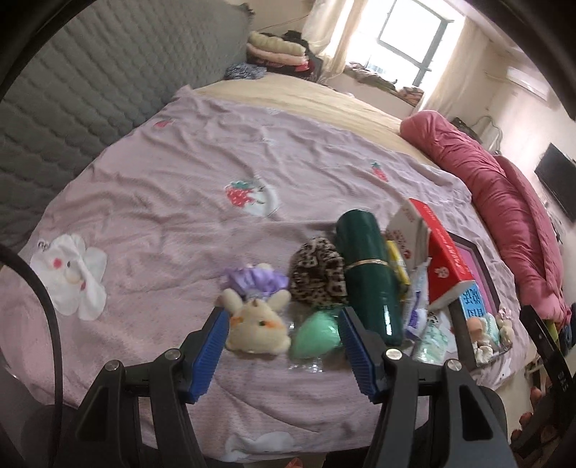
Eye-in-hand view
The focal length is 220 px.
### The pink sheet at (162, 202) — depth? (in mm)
It's 273 millimetres away.

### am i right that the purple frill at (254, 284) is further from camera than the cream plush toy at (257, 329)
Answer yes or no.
Yes.

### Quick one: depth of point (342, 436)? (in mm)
182 millimetres or so.

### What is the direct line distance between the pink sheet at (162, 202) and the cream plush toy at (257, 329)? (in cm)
Approximately 22.1 centimetres.

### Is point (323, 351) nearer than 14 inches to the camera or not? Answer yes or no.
Yes.

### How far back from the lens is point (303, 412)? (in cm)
It's about 17.6 centimetres away.

